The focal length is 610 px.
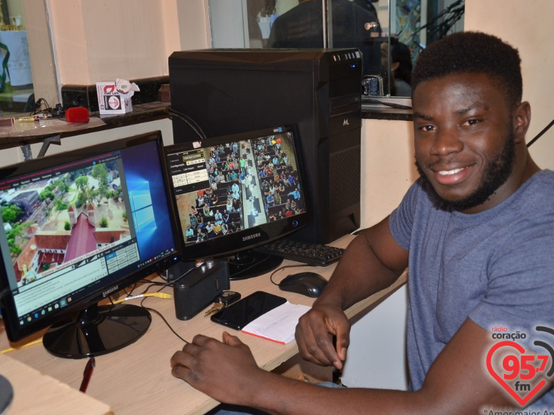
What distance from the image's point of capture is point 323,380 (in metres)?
2.36

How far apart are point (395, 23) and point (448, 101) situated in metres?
1.50

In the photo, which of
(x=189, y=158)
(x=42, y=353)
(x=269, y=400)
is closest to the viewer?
(x=269, y=400)

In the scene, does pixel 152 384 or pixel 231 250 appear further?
pixel 231 250

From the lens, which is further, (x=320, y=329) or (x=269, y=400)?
(x=320, y=329)

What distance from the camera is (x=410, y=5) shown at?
2.84 m

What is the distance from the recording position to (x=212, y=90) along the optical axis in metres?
2.01

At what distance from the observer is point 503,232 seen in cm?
110

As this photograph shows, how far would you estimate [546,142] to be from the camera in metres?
1.90

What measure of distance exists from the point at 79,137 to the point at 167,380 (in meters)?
1.43

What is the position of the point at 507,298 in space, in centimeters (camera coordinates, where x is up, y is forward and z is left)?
(-15, 102, -38)

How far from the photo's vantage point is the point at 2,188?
1.11 m

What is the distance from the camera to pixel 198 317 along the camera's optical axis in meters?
1.49

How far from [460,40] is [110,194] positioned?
799 millimetres

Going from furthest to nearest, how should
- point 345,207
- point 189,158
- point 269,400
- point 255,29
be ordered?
point 255,29 → point 345,207 → point 189,158 → point 269,400

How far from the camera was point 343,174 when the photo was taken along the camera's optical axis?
2008 millimetres

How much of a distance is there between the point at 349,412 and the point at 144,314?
62 cm

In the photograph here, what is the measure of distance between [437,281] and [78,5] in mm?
1851

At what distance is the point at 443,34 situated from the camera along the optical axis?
114 inches

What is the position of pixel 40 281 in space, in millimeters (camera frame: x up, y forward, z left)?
(-150, 1200, 475)

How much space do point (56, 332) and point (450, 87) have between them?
1.01m

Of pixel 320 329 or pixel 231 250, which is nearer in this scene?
pixel 320 329

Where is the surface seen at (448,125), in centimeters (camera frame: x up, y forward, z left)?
(15, 115, -32)
